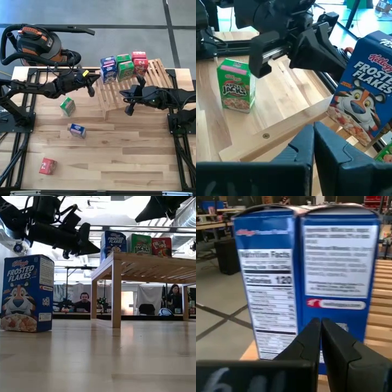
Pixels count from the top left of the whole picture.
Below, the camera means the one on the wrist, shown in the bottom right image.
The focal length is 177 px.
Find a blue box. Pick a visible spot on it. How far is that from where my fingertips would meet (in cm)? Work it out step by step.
Where the fingertips would meet: pixel (322, 326), depth ≈ 11.0 cm
Blue box: pixel (310, 278), depth ≈ 10.1 cm
Forward = object depth - fingertip depth = 10.1 - 11.0 = -0.9 cm
Right of the fingertips ≈ -0.8 cm
Down from the fingertips ≈ -2.9 cm
Total distance = √(forward² + right² + down²) = √((-0.9)² + (-0.8)² + (-2.9)²) = 3.1 cm
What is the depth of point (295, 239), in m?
0.09
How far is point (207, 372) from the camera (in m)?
0.04
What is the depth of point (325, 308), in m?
0.11
